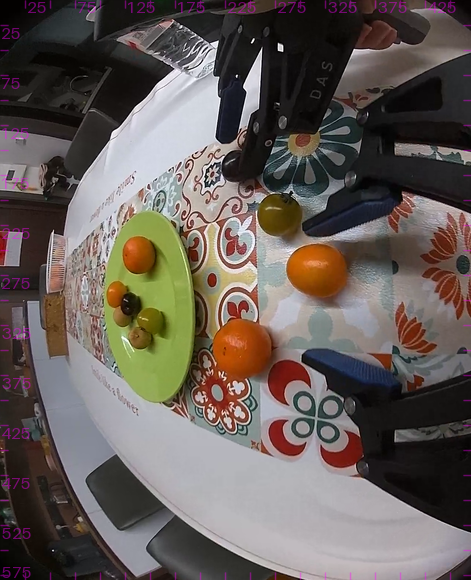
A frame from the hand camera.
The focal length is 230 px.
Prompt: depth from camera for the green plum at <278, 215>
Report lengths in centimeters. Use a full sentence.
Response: The green plum at <278, 215> appears at a camera distance of 12.7 centimeters.

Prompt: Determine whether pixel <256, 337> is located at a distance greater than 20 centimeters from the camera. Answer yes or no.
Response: No.

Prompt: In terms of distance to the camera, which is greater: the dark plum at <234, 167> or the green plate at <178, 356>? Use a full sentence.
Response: Of the two, the dark plum at <234, 167> and the green plate at <178, 356>, the farther is the green plate.

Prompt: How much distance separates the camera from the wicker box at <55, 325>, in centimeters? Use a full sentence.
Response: Along the camera's viewing axis, the wicker box at <55, 325> is 70.7 centimeters out.

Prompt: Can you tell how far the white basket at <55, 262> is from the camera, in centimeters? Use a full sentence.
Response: The camera sees the white basket at <55, 262> at a depth of 68.1 centimeters.

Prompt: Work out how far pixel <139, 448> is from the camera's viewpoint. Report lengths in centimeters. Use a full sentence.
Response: The z-distance from the camera to pixel <139, 448> is 32.7 centimeters.

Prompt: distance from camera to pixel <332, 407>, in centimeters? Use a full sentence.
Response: Along the camera's viewing axis, pixel <332, 407> is 12.5 centimeters out.

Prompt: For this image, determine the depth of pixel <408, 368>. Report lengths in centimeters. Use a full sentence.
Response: Pixel <408, 368> lies at roughly 9.6 centimeters from the camera.

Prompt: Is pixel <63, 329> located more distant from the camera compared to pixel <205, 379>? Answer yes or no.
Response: Yes.

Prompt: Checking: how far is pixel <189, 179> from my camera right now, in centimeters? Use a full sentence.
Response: Looking through the camera, pixel <189, 179> is about 21.7 centimeters away.

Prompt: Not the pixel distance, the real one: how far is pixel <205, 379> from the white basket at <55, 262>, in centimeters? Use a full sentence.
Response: The Euclidean distance from pixel <205, 379> to the white basket at <55, 262> measures 85.5 centimeters.

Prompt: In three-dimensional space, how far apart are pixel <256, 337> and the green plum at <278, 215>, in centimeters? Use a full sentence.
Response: The green plum at <278, 215> lies at a distance from pixel <256, 337> of about 7.5 centimeters.

